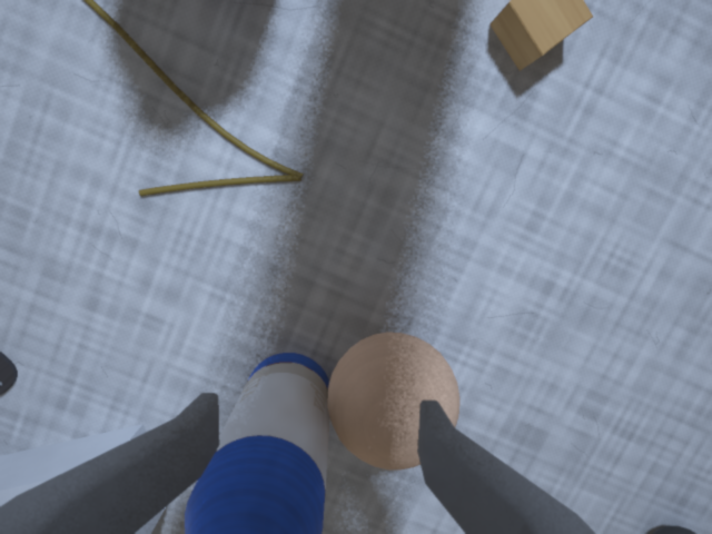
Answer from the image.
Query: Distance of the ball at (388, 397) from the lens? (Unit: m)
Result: 0.200 m
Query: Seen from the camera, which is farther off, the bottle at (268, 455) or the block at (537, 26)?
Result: the block
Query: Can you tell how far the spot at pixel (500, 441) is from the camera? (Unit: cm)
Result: 27.4 cm
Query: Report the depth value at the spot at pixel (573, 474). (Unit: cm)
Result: 27.9 cm
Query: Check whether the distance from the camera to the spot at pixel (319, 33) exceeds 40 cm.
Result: no
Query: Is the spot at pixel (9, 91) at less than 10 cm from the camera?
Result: no
